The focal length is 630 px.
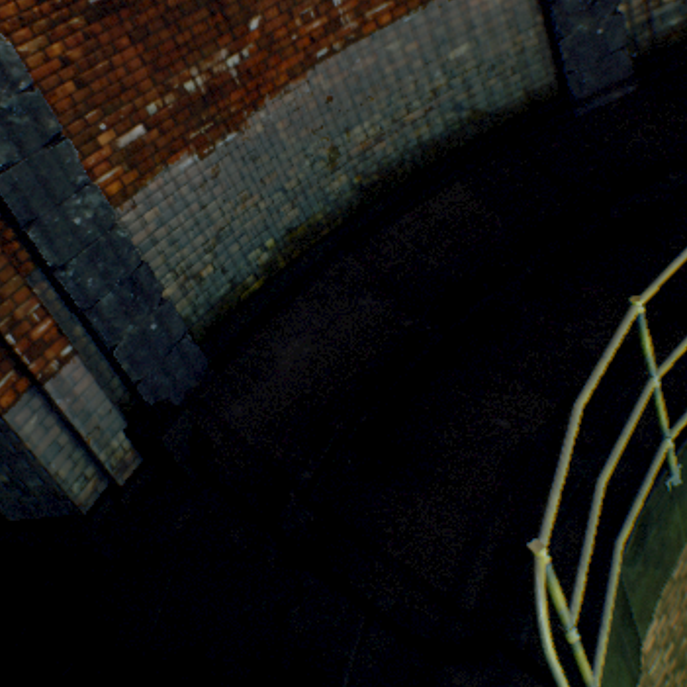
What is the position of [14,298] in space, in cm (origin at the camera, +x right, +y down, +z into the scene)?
(-230, -32, 409)

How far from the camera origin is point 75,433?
4.66 metres

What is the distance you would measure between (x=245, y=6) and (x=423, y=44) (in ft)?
6.32

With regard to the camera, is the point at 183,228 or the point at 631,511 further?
the point at 183,228

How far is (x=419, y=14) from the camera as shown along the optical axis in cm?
594

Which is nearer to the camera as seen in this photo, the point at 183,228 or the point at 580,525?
the point at 580,525

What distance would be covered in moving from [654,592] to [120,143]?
185 inches

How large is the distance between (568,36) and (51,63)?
5028 millimetres

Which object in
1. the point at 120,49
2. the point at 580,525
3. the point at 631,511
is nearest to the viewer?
the point at 631,511

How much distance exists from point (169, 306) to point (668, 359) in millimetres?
3490

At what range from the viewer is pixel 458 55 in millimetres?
6293

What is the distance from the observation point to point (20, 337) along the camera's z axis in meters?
4.15

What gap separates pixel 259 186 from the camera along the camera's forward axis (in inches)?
224

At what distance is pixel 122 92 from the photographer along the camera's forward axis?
15.1 feet

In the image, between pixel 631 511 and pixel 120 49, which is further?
pixel 120 49

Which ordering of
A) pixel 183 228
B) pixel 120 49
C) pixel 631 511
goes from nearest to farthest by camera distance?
1. pixel 631 511
2. pixel 120 49
3. pixel 183 228

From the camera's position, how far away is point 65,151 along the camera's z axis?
418cm

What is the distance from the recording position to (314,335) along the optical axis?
5.83 m

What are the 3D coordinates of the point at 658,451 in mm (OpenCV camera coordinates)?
(1674, 543, 3794)

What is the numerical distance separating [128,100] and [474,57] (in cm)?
365

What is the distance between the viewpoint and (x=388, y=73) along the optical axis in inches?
239

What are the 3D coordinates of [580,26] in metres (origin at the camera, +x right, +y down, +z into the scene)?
(2.35, -3.23, 6.31)

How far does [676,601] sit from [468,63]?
500cm
